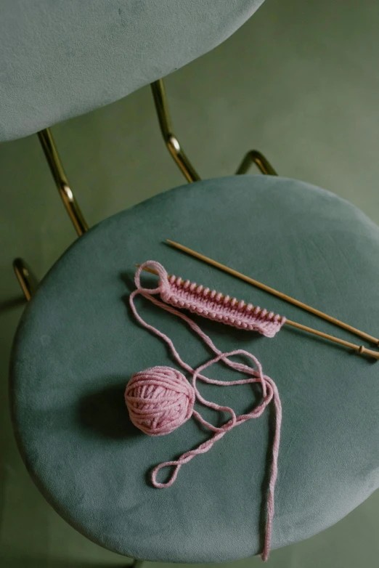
By my estimate, the gold metal chair leg at pixel [62, 181] is 1.251 m from the camera.
The distance between the lens and the pink ball of yarn is 0.932 m.
By my estimate, the point at [228, 213] is 1.096 m from the camera.
